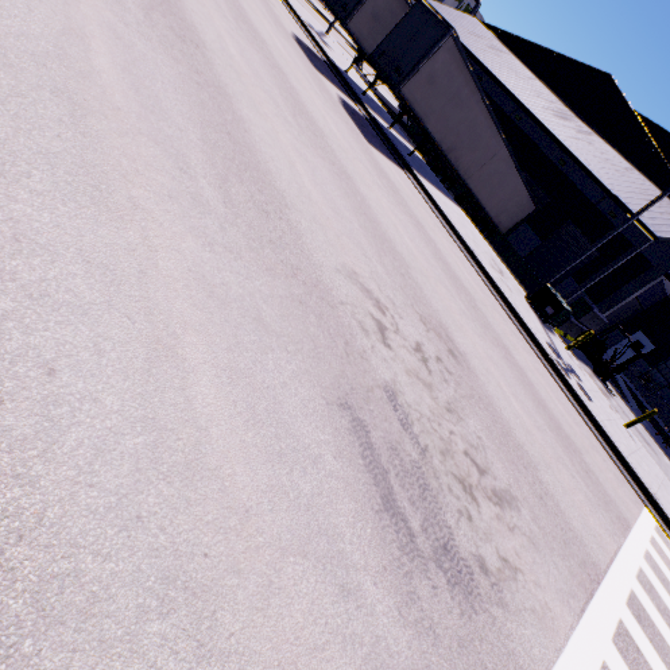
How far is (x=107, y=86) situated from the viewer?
556cm

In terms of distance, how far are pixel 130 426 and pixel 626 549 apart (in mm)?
9636

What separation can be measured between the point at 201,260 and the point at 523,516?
18.0 feet

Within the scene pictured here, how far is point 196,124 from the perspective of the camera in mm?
6710

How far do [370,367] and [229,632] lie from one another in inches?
143

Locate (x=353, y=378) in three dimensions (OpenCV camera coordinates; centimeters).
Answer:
(23, 53, 517)

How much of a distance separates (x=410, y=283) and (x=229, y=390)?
631cm

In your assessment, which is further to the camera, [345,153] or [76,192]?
[345,153]

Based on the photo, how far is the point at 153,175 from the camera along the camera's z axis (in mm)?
4985

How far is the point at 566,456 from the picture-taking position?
9.32 m

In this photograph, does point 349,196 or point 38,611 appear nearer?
point 38,611

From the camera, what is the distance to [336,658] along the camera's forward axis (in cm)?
273

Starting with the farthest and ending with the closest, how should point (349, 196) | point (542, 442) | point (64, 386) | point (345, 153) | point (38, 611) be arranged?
point (345, 153) → point (349, 196) → point (542, 442) → point (64, 386) → point (38, 611)

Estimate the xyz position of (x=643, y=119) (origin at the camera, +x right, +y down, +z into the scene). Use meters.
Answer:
(18.38, -12.73, 26.10)

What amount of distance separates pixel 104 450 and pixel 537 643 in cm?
467

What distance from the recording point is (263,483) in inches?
128

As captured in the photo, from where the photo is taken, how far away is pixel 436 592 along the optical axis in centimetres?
376

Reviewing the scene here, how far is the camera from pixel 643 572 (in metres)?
8.03

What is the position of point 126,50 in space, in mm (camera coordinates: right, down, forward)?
(-3021, -4098, 6650)

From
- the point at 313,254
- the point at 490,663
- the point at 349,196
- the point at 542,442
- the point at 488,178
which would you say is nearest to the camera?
the point at 490,663

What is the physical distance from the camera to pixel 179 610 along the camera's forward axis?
2316 mm

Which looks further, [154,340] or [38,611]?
[154,340]

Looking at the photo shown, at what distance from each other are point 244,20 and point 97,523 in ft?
54.4
